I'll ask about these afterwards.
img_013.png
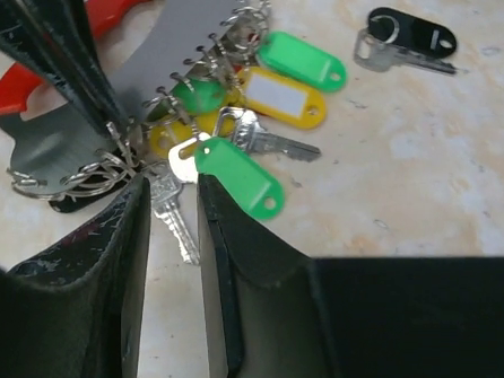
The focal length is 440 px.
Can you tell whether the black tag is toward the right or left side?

right

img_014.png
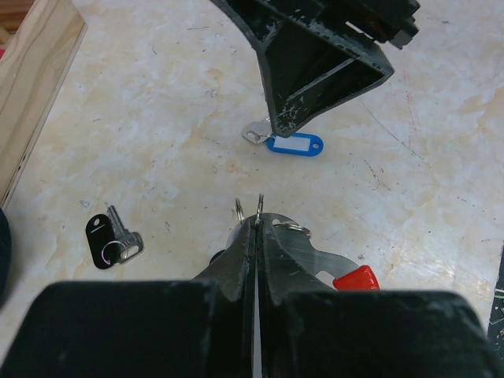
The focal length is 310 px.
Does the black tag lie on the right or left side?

left

